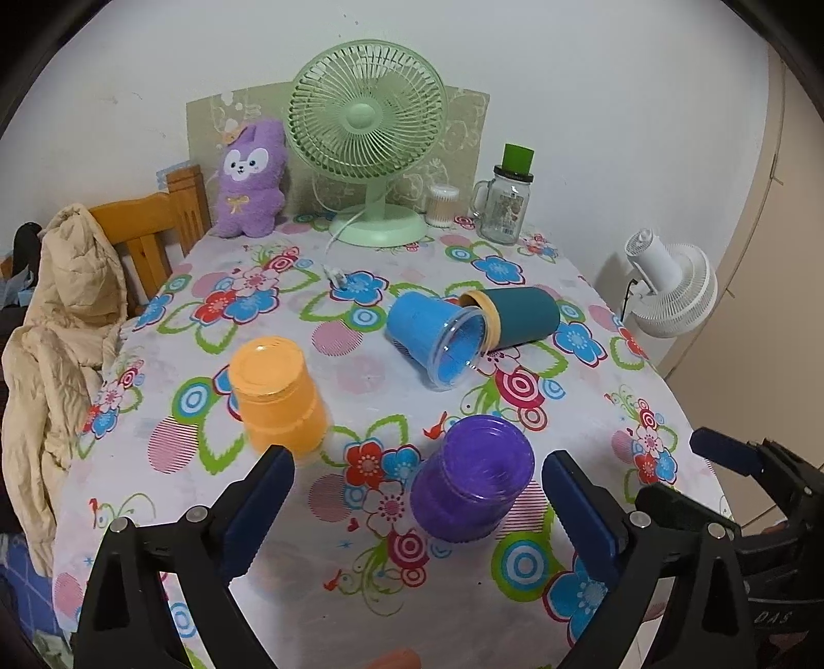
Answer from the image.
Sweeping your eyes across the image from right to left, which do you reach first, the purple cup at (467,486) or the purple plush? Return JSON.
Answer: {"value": "the purple cup"}
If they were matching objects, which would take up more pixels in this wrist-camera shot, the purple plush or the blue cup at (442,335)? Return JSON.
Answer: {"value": "the blue cup"}
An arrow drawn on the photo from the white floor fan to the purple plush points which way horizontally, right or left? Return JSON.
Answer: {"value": "left"}
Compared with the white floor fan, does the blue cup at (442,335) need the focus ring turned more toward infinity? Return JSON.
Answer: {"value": "no"}
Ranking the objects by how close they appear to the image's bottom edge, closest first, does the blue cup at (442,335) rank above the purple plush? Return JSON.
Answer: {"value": "yes"}
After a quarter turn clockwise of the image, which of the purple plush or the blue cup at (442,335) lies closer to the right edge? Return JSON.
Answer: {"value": "the purple plush"}
